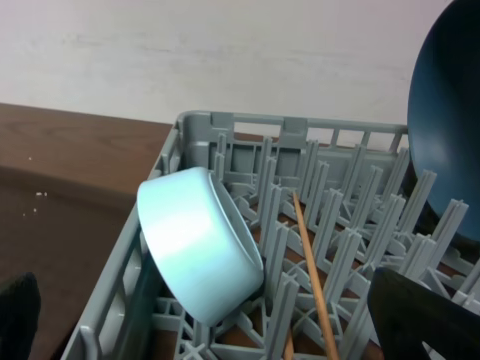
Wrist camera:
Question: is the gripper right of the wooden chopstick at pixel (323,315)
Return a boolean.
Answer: false

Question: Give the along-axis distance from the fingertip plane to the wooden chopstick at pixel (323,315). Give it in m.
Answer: 0.119 meters

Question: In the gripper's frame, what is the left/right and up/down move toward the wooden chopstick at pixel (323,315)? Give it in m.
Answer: 0.095 meters right; 0.137 meters down

